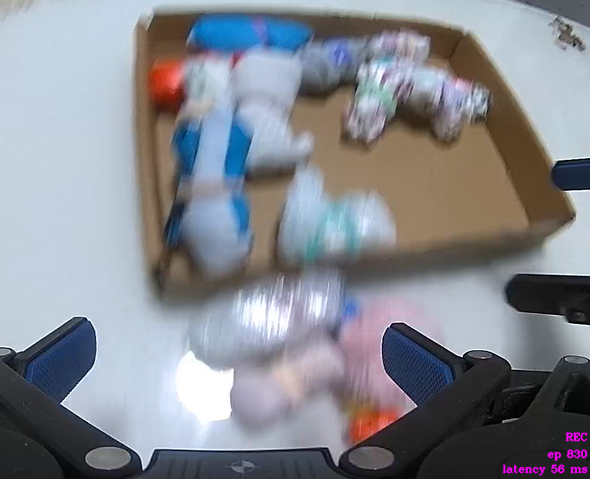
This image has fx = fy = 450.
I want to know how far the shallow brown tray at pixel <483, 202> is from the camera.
Approx. 34 centimeters.
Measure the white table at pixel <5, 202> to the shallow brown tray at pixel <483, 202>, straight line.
Approx. 36 centimeters.
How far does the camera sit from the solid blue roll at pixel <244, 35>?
Approx. 31 centimeters.
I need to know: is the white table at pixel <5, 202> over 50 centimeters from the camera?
Nope.
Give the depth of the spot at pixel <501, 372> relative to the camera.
Approx. 9 centimeters.
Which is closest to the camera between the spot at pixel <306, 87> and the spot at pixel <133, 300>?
The spot at pixel <133, 300>.
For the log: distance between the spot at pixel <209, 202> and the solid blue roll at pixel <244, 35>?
Approx. 15 centimeters.
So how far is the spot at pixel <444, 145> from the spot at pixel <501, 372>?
Approx. 30 centimeters.
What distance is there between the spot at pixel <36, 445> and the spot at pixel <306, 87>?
Approx. 32 centimeters.
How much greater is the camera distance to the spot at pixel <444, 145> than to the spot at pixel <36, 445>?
Approx. 30 centimeters.
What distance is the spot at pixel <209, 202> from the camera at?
Approx. 23 centimeters.
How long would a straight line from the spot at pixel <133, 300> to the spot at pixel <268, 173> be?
Approx. 12 centimeters.
